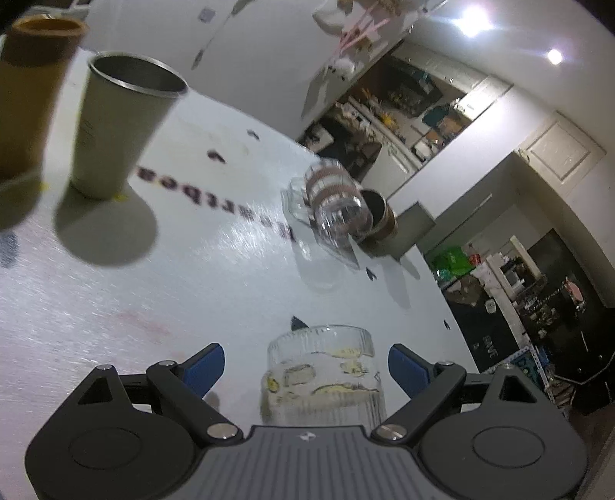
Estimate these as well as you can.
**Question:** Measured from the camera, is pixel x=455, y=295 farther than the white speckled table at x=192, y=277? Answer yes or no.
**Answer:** yes

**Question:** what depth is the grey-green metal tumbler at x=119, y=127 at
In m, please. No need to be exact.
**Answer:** 0.14 metres

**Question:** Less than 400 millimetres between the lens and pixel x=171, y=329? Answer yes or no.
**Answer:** yes

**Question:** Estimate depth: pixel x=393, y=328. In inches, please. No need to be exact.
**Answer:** 15 inches

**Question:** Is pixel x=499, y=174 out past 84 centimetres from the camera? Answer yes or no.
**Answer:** yes

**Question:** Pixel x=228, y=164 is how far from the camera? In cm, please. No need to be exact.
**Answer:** 35 centimetres

